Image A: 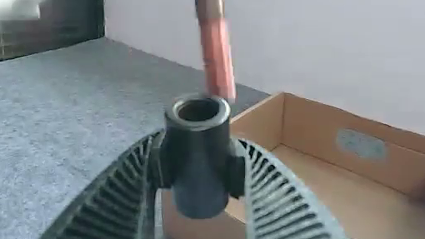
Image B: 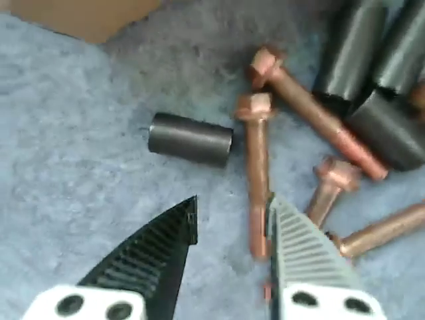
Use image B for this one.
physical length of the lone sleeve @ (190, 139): 0.03m
